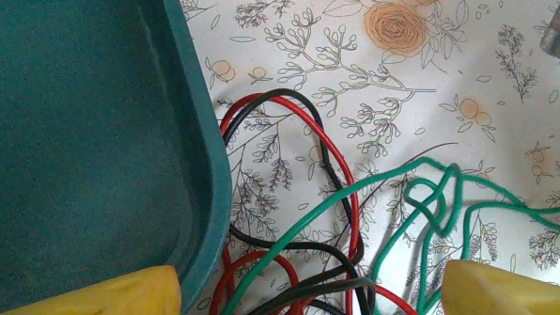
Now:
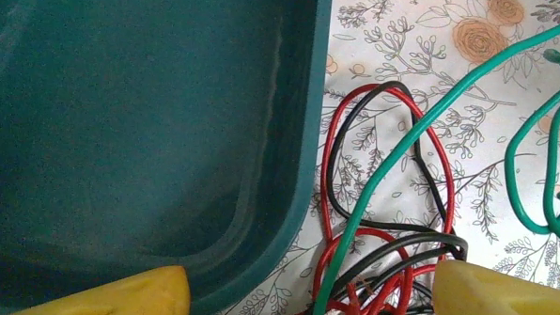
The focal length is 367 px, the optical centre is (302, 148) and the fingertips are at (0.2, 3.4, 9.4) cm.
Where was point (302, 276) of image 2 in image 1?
[199, 309]
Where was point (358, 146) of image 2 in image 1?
[259, 158]
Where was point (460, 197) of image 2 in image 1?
[374, 201]
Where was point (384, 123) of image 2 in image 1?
[288, 129]
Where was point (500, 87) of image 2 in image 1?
[417, 74]
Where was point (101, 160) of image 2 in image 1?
out of view
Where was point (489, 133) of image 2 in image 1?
[405, 125]
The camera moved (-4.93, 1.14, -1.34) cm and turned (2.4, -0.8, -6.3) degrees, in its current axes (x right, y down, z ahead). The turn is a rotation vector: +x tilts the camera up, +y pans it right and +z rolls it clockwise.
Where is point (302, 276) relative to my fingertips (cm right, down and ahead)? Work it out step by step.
In image 1: (199, 309)
Lens distortion: small
With the camera's turn undone = (199, 309) rotated by (-2.4, 0.8, 6.3) degrees = (184, 315)
Disparity in x = 184 - 302 = -118 px
Pixels from centre = 184 - 302 = -118 px
Depth = (focal length × move right - pixels from centre × move ahead) / disparity = (367 × (-4.93) - (-118) × (-1.34)) / (-118) = (-1809.31 - 158.12) / (-118) = -1967.43 / (-118) = 16.7 cm
Right of the camera = (x - centre x) × depth / focal length = (302 - 302) × 16.7 / 367 = 0.0 cm
Down from the camera = (y - centre y) × depth / focal length = (276 - 148) × 16.7 / 367 = 5.8 cm
From the fingertips = (right, down, depth) - fingertips = (0.0, 5.8, 16.7) - (0.2, 3.4, 9.4) = (-0.2, 2.4, 7.3) cm
Is that point where the fingertips would close? no
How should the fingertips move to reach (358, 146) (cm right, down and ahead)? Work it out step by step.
In image 1: (259, 158)
Lens distortion: small
With the camera's turn undone = (259, 158) rotated by (-2.4, 0.8, 6.3) degrees = (262, 169)
Disparity in x = 262 - 358 = -96 px
Pixels from centre = 262 - 302 = -40 px
Depth = (focal length × move right - pixels from centre × move ahead) / disparity = (367 × (-4.93) - (-40) × (-1.34)) / (-96) = (-1809.31 - 53.6) / (-96) = -1862.91 / (-96) = 19.4 cm
Right of the camera = (x - centre x) × depth / focal length = (358 - 302) × 19.4 / 367 = 3.0 cm
Down from the camera = (y - centre y) × depth / focal length = (146 - 148) × 19.4 / 367 = -0.1 cm
From the fingertips = (right, down, depth) - fingertips = (3.0, -0.1, 19.4) - (0.2, 3.4, 9.4) = (2.8, -3.5, 10.0) cm
Is that point where the fingertips would close? no
